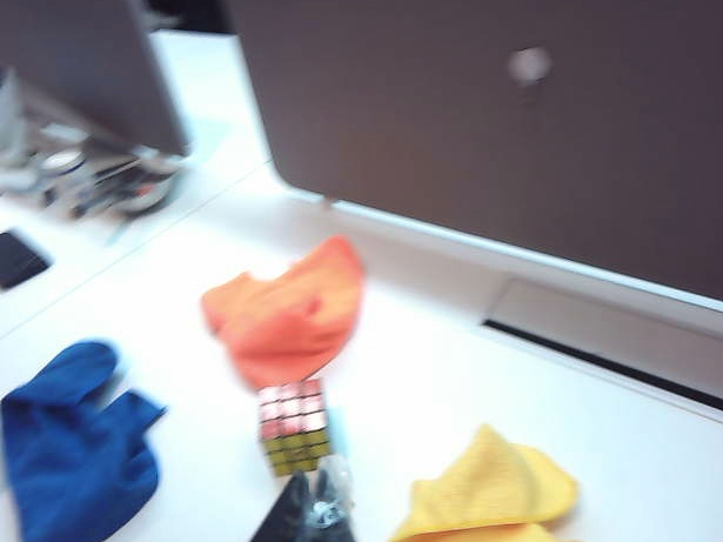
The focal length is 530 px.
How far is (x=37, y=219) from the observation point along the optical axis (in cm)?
91.6

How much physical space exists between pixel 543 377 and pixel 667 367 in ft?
0.395

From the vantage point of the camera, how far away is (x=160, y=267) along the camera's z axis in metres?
0.765

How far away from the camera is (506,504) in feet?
1.311

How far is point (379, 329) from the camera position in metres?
0.618

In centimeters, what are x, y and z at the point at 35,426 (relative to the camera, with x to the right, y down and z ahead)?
(-31.2, 14.9, 51.6)

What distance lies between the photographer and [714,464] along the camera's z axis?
1.467 feet

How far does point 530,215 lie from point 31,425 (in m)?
0.573

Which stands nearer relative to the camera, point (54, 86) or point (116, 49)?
point (116, 49)

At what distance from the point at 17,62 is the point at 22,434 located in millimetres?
876

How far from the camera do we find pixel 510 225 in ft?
2.158

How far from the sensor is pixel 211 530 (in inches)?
17.77

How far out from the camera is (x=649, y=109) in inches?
19.44

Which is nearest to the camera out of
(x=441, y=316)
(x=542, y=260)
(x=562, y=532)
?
(x=562, y=532)

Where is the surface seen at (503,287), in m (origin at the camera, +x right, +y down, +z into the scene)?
(0.173, 0.020, 0.650)

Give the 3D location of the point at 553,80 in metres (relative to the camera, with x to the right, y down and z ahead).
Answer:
(0.188, -0.187, 0.527)

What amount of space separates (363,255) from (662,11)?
429 mm

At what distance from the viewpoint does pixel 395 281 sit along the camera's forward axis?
684 mm

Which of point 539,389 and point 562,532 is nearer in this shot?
point 562,532

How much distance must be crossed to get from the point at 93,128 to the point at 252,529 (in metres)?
0.913

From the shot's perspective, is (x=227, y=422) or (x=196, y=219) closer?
(x=227, y=422)

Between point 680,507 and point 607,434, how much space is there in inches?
3.06

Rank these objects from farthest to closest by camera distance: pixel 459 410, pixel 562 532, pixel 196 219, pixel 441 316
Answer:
1. pixel 196 219
2. pixel 441 316
3. pixel 459 410
4. pixel 562 532
